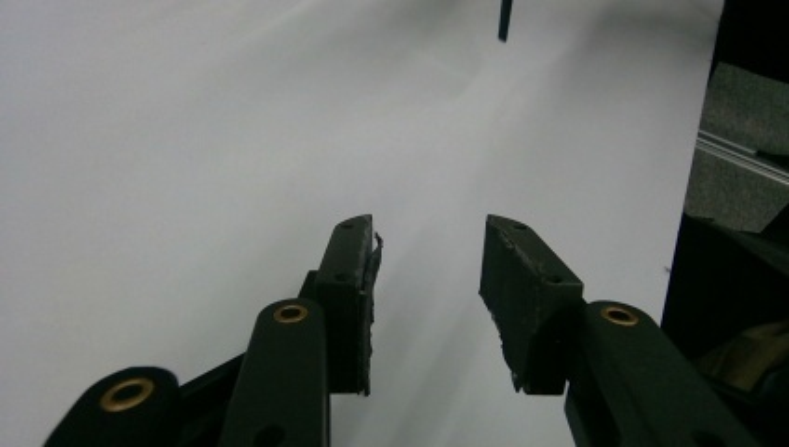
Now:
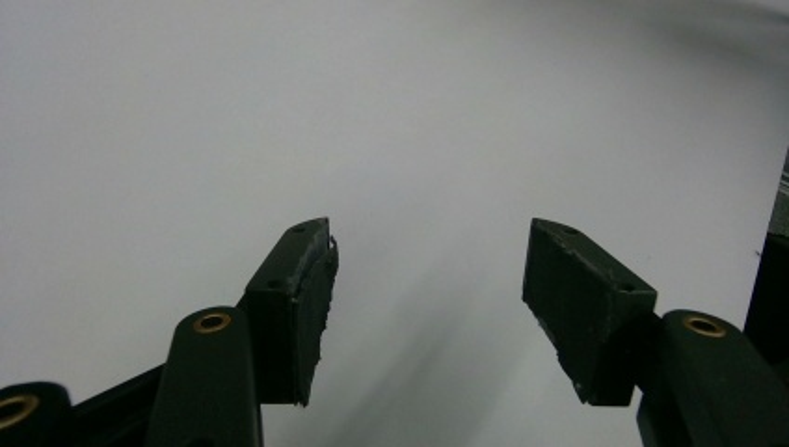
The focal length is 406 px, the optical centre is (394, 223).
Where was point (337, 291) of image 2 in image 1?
hidden
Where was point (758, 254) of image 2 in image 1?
[667, 270]
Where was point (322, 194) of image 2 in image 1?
[192, 259]
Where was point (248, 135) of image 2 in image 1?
[104, 193]
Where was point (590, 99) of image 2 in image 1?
[496, 110]
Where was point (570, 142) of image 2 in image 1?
[474, 162]
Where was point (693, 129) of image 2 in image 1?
[602, 133]
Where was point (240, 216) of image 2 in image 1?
[91, 300]
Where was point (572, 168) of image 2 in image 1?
[476, 193]
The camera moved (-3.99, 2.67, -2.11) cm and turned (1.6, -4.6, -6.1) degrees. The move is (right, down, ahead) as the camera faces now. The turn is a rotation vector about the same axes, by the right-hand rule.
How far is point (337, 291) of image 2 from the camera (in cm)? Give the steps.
In image 1: hidden, so can't triangulate
Depth ≈ 17.6 cm
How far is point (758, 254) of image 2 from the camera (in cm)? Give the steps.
In image 1: (667, 270)
Lens distortion: small
With the camera's turn undone = (667, 270) rotated by (-1.6, 4.6, 6.1) degrees = (711, 317)
Shift in y = 317 - 254 = 63 px
Pixels from centre = 317 - 223 = 94 px
Depth = (focal length * move down - pixels from centre * move ahead) / shift = (406 * 2.67 - 94 * (-2.11)) / 63 = (1084.02 - (-198.34)) / 63 = 1282.36 / 63 = 20.4 cm
